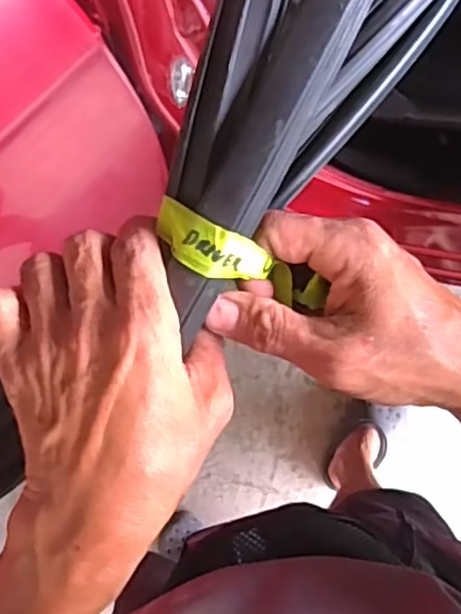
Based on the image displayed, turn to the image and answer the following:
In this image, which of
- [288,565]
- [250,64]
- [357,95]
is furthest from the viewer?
[288,565]

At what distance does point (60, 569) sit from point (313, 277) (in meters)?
0.171

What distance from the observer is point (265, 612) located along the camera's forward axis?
0.379 m

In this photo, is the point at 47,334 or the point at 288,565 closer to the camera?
the point at 47,334

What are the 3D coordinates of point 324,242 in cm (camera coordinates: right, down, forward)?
(4.3, -2.9, 29.8)

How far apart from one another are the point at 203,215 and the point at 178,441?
3.87 inches

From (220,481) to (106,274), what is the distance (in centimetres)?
110.4

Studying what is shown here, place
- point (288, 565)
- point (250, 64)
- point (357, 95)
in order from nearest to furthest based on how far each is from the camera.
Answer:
point (250, 64), point (357, 95), point (288, 565)

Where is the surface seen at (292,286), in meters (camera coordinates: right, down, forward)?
(0.031, -0.010, 0.321)

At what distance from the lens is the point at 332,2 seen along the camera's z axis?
0.819 ft

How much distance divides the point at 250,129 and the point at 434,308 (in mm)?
117

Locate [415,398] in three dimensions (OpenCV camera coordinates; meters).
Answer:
(0.087, 0.042, 0.302)

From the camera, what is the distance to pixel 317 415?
1.344m

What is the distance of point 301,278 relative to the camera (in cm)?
31.8

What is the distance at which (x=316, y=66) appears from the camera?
0.845 ft

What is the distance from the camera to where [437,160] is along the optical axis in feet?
3.670

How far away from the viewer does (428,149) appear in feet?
3.669

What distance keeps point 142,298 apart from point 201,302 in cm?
3.4

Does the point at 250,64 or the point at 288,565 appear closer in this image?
the point at 250,64

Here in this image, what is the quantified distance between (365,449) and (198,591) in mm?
875

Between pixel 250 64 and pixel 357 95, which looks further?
pixel 357 95

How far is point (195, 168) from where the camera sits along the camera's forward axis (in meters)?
0.289

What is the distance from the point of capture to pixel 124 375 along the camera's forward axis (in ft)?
0.877
